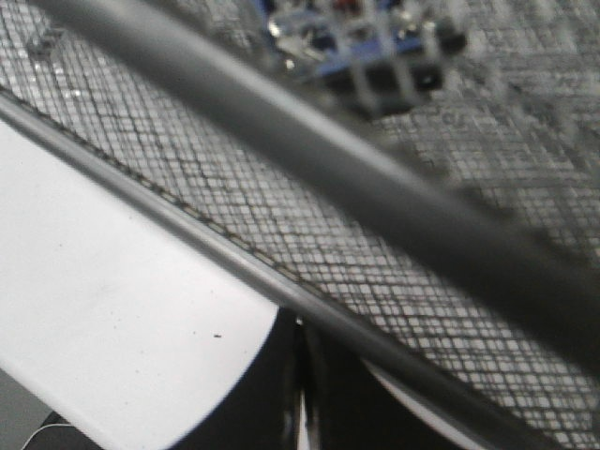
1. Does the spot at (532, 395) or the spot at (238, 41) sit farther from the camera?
spot at (532, 395)
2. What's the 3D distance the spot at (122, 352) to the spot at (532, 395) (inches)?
6.5
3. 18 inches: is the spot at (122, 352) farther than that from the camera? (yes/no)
No
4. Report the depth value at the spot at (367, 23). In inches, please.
6.8
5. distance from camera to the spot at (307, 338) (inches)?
3.7
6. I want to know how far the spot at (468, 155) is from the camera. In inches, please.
6.9
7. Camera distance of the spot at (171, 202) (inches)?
7.9
